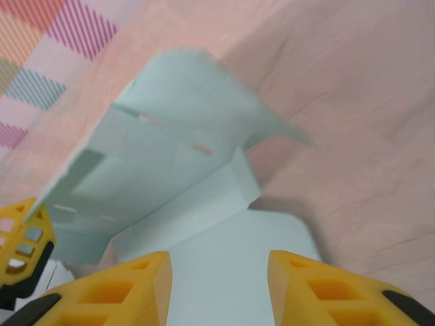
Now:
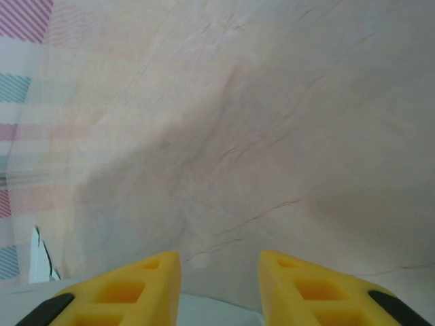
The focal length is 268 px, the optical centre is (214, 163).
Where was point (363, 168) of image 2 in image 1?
[360, 66]
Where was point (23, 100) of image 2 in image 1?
[48, 108]
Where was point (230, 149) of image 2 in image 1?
[279, 80]
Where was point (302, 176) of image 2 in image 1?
[327, 80]
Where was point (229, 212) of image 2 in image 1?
[277, 116]
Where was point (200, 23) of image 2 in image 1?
[262, 23]
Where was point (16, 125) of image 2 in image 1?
[27, 131]
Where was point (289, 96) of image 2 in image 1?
[319, 46]
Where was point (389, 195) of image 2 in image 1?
[373, 74]
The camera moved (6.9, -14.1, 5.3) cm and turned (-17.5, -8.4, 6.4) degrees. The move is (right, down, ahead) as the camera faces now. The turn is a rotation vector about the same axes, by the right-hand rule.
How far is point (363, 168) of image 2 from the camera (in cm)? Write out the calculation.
Same point in image 1: (360, 66)
Lens distortion: small
Corrected for the turn = (360, 66) rotated by (17.5, 8.4, -6.4) degrees = (433, -86)
Parallax in y = -86 − 168 = -254 px
Pixels from centre = -86 − 163 = -249 px
Depth = (focal length × move down − pixels from centre × move ahead) ÷ parallax = (268 × (-14.1) − (-249) × 5.3) ÷ (-254) = (-3778.8 − (-1319.7)) ÷ (-254) = -2459.1 ÷ (-254) = 9.7 cm
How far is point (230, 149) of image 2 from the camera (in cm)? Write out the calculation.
Same point in image 1: (279, 80)
Lens distortion: small
Corrected for the turn = (279, 80) rotated by (17.5, 8.4, -6.4) degrees = (321, -42)
Parallax in y = -42 − 149 = -191 px
Pixels from centre = -42 − 163 = -205 px
Depth = (focal length × move down − pixels from centre × move ahead) ÷ parallax = (268 × (-14.1) − (-205) × 5.3) ÷ (-191) = (-3778.8 − (-1086.5)) ÷ (-191) = -2692.3 ÷ (-191) = 14.1 cm
